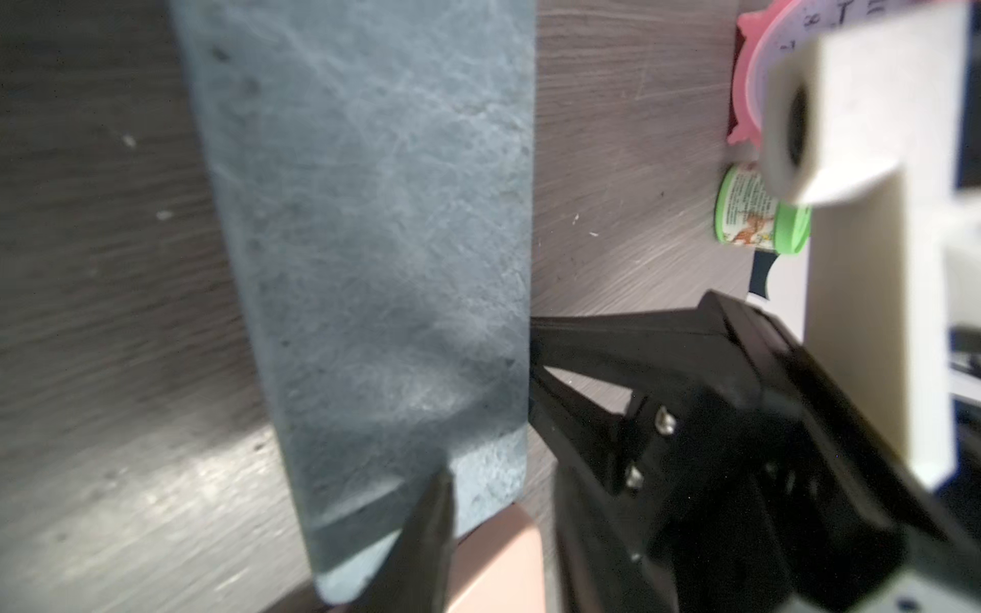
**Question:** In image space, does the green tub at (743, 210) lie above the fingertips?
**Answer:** Yes.

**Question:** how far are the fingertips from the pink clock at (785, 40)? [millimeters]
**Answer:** About 300mm.

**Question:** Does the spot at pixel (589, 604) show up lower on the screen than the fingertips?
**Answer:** Yes.

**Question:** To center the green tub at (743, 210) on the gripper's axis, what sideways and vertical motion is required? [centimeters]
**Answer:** In the tool frame, pointing the fingers straight at the green tub at (743, 210) calls for a shift of 18.9cm to the right and 2.6cm up.

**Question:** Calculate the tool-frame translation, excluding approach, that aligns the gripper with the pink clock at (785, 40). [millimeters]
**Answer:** It's 184mm to the right and 127mm up in the gripper's frame.

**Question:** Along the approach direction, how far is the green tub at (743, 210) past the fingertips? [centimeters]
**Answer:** That'd be 19.9cm.

